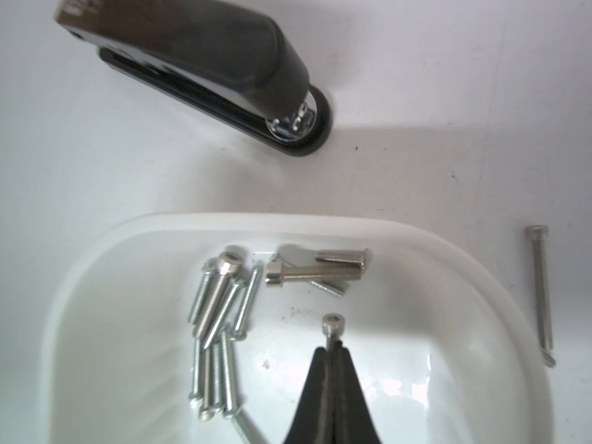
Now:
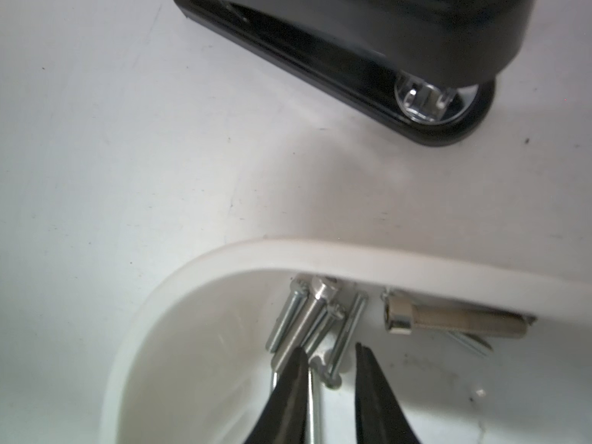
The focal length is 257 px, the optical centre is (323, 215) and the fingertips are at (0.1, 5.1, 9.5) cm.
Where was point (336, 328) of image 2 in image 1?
[240, 296]
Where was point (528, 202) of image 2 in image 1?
[360, 188]
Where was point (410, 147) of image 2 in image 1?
[285, 158]
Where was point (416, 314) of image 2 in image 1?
[284, 270]
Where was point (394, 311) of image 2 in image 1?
[269, 271]
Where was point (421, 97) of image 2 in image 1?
[283, 123]
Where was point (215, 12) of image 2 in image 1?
[133, 66]
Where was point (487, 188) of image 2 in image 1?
[335, 181]
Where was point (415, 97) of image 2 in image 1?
[278, 124]
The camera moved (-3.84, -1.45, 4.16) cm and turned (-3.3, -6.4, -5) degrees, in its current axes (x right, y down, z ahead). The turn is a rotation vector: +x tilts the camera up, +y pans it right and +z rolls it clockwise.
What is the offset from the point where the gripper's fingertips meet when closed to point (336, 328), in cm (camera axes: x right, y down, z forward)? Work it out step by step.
In image 1: (240, 296)
Lens distortion: small
With the camera's turn undone = (240, 296) rotated by (3.3, 6.4, 5) degrees = (266, 272)
Disparity in x = 266 - 336 = -70 px
Pixels from centre = 266 - 323 = -57 px
Depth = (focal length · move right - pixels from centre · move ahead) / disparity = (257 · (-3.84) - (-57) · 4.16) / (-70) = (-986.88 - (-237.12)) / (-70) = -749.76 / (-70) = 10.7 cm
Right of the camera ≈ 0.5 cm
Down from the camera ≈ 4.4 cm
From the fingertips = (right, down, depth) - fingertips = (0.5, 4.4, 10.7) - (0.1, 5.1, 9.5) = (0.4, -0.7, 1.2) cm
Between the fingers? maybe
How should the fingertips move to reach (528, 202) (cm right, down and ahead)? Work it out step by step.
In image 1: (360, 188)
Lens distortion: small
With the camera's turn undone = (360, 188) rotated by (3.3, 6.4, 5) degrees = (393, 177)
Disparity in x = 393 - 528 = -135 px
Pixels from centre = 393 - 323 = 70 px
Depth = (focal length · move right - pixels from centre · move ahead) / disparity = (257 · (-3.84) - 70 · 4.16) / (-135) = (-986.88 - 291.2) / (-135) = -1278.08 / (-135) = 9.5 cm
Right of the camera = (x - centre x) · depth / focal length = (528 - 323) · 9.5 / 257 = 7.6 cm
Down from the camera = (y - centre y) · depth / focal length = (202 - 215) · 9.5 / 257 = -0.5 cm
From the fingertips = (right, down, depth) - fingertips = (7.6, -0.5, 9.5) - (0.1, 5.1, 9.5) = (7.5, -5.6, 0.0) cm
Between the fingers? no
